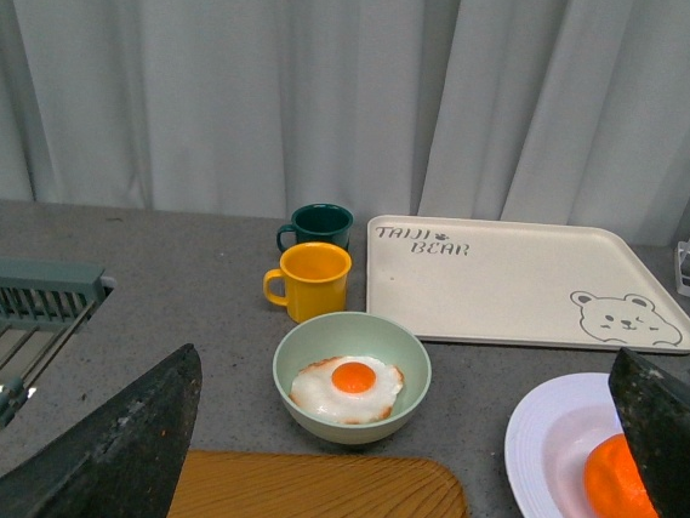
Prompt: Figure out whether point (320,311) or point (140,55) is nearer the camera.
Response: point (320,311)

Prompt: Figure out whether point (296,203) or point (155,66) is nearer the camera.
Response: point (155,66)

Prompt: Figure out whether point (223,326) or point (425,380) is nearer the camera.
Response: point (425,380)

Prompt: In this picture, how far from the camera is point (304,379) in inches?
Response: roughly 17.2 inches

Prompt: Give the 3D distance separating point (320,311) and point (155,66). Answer in inches.
Response: roughly 15.8 inches

